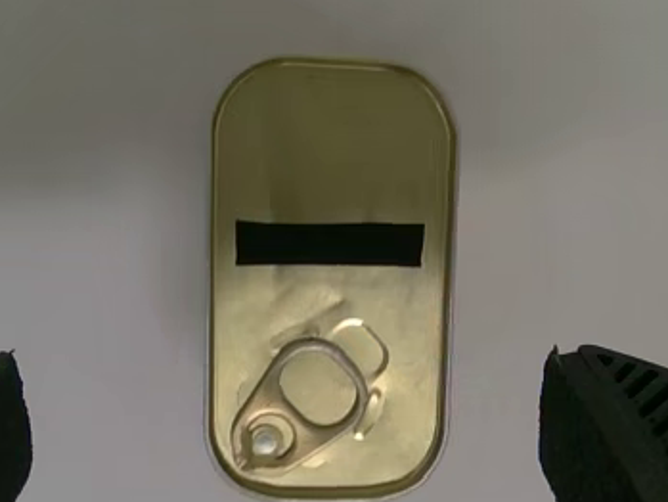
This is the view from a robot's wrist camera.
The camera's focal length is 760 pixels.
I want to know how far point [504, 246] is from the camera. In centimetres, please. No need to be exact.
Roughly 23 centimetres from the viewpoint.
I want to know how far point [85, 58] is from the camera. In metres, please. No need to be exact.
Point [85, 58] sits about 0.21 metres away.
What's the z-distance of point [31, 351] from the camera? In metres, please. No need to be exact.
0.21 metres from the camera.
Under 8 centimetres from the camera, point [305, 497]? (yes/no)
No
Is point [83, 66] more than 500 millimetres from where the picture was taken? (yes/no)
No
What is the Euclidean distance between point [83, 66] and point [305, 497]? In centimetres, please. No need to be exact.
My estimate is 13 centimetres.
